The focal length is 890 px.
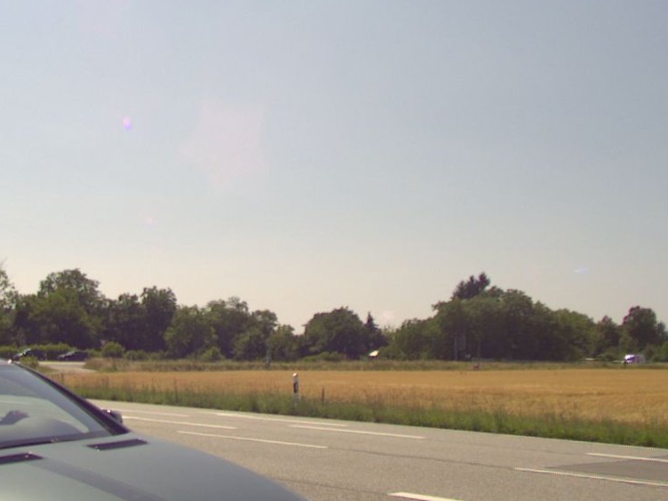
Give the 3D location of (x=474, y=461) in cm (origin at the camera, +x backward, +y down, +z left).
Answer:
(-1248, 282, -186)

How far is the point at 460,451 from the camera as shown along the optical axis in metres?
14.2

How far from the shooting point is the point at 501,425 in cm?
1932

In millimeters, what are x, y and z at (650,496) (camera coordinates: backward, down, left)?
(-9387, 2396, -3070)

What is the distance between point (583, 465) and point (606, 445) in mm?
5193

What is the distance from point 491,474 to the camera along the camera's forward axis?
10954mm

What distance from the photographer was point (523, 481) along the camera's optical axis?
10194 mm

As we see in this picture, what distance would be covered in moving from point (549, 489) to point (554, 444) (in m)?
7.84

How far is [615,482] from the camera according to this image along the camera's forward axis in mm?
10597

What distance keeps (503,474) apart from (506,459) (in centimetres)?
241

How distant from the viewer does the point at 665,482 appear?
11.0m

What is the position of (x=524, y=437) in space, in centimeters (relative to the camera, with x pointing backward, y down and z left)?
(-1873, 371, -374)

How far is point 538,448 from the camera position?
15910 mm

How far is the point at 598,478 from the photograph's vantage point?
10.9 metres

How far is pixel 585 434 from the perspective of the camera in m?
18.1
